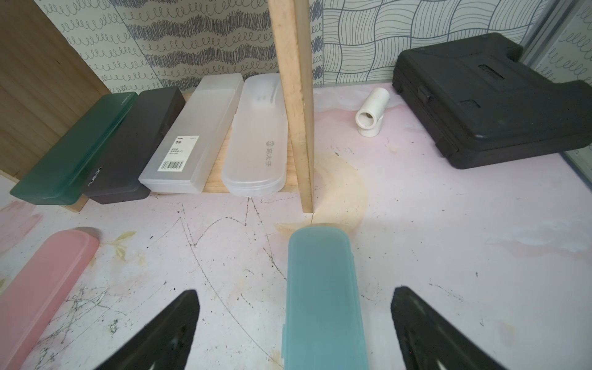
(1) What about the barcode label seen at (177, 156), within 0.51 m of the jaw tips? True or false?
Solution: true
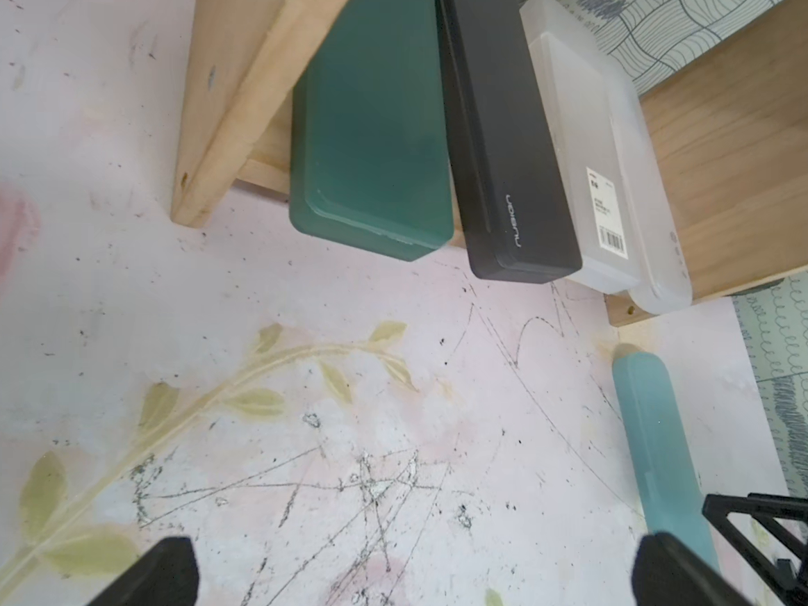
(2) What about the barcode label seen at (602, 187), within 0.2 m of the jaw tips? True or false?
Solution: false
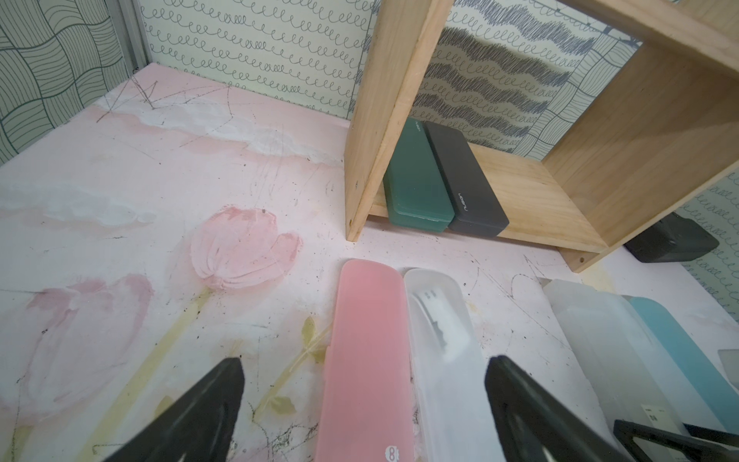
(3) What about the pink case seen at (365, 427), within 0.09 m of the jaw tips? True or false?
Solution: false
